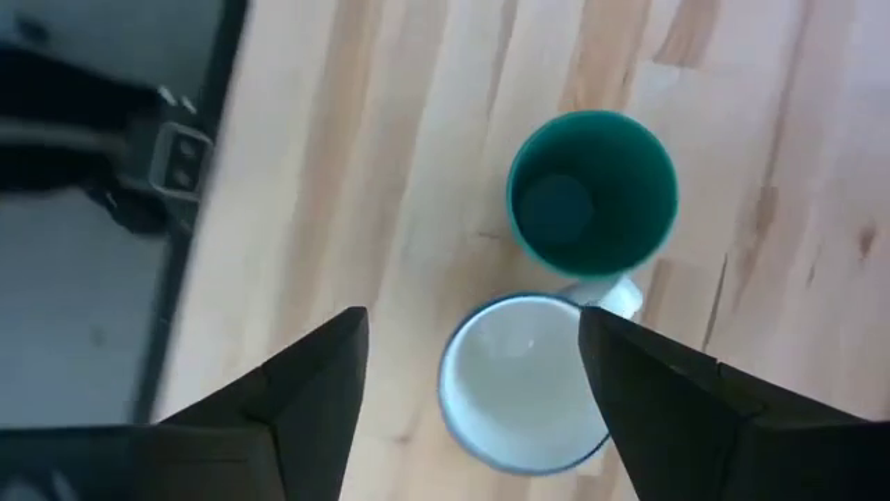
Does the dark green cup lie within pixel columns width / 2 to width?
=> yes
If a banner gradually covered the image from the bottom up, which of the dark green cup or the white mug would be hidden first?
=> the white mug
